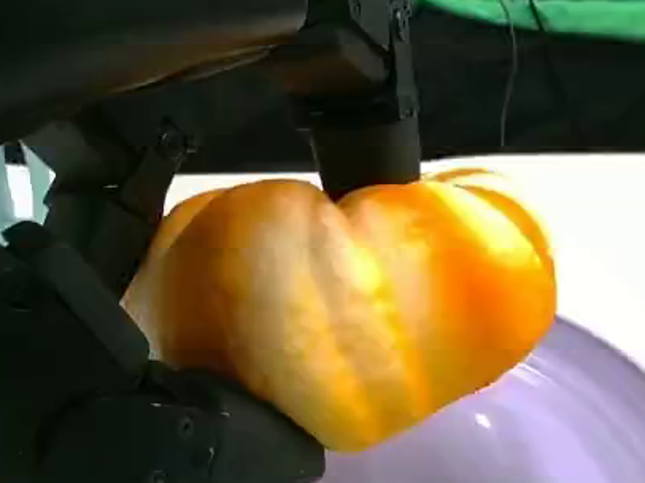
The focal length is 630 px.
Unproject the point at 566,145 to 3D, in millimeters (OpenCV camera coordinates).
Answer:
(316, -125, 805)

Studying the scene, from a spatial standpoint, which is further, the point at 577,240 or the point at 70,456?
the point at 577,240

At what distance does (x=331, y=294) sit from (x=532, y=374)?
180 mm

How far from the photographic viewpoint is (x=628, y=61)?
29.95 inches

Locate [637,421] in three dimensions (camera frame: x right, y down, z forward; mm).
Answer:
(111, 64, 224)

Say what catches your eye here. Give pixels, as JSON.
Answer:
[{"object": "bread", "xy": [358, 301]}]

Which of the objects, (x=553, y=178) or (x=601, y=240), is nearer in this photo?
(x=601, y=240)

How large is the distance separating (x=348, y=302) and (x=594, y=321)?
242 mm

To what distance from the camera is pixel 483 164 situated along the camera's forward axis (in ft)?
1.65

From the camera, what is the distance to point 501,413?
0.25 metres

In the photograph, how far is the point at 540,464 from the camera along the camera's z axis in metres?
0.22

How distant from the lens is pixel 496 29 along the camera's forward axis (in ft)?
2.42

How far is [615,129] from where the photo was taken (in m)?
0.80

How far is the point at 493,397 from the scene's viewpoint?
9.98 inches

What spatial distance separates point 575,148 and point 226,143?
0.45m

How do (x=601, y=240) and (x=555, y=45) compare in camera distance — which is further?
(x=555, y=45)

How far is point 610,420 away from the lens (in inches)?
9.10

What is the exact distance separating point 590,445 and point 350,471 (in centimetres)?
8.6
